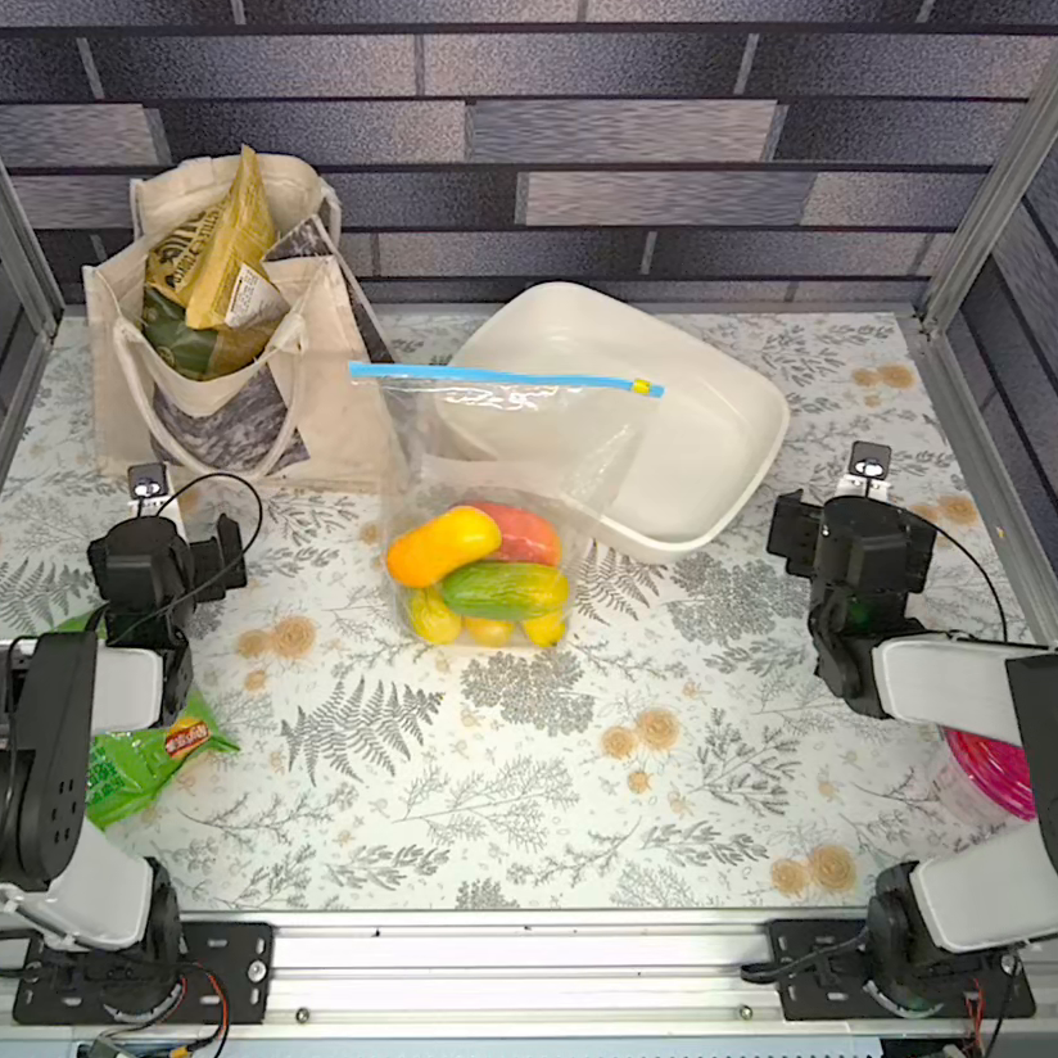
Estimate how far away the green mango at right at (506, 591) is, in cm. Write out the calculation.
Edges: (443, 591), (570, 591)
Real size: about 11.9 cm
Apparent size = 570 - 443 = 127 px
Focal length: about 930 px
Depth = focal length * real size / apparent size = 930 * 11.9 / 127 = 87.1 cm
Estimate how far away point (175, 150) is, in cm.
109.2
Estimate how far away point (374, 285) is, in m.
1.26
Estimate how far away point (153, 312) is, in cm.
97.1
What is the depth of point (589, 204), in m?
1.16
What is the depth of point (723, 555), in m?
1.00
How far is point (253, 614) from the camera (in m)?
0.96
